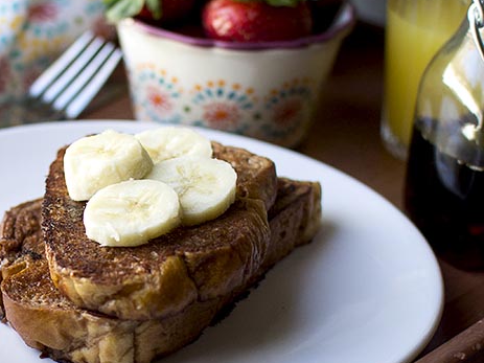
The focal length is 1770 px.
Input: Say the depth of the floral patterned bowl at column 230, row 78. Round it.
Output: It's about 81 centimeters away.
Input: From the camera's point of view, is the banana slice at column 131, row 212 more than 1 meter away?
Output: No
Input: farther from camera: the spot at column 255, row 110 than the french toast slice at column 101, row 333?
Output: Yes
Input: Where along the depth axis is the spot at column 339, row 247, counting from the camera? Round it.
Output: Close to 72 centimeters.
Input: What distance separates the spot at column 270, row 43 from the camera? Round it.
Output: Looks like 80 centimeters.
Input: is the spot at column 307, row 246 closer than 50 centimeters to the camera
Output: No
